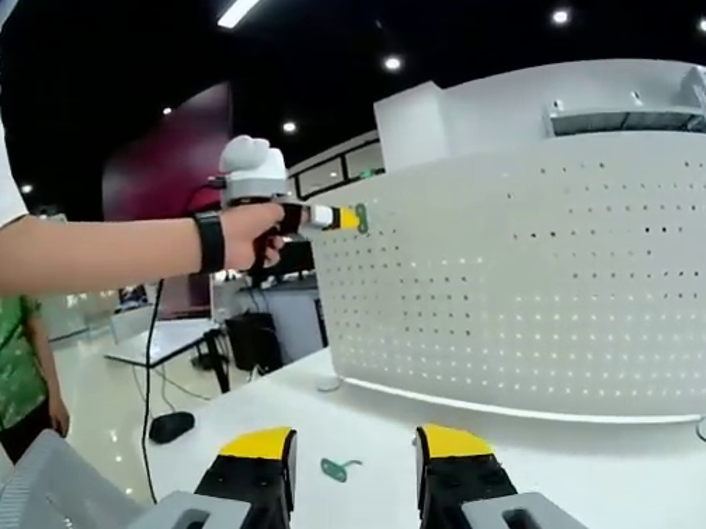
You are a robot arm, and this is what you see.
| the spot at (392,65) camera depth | 2.21m |
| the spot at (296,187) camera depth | 4.94m |
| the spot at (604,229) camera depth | 0.25m |
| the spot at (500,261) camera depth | 0.35m |
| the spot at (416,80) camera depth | 2.83m |
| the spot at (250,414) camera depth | 0.47m |
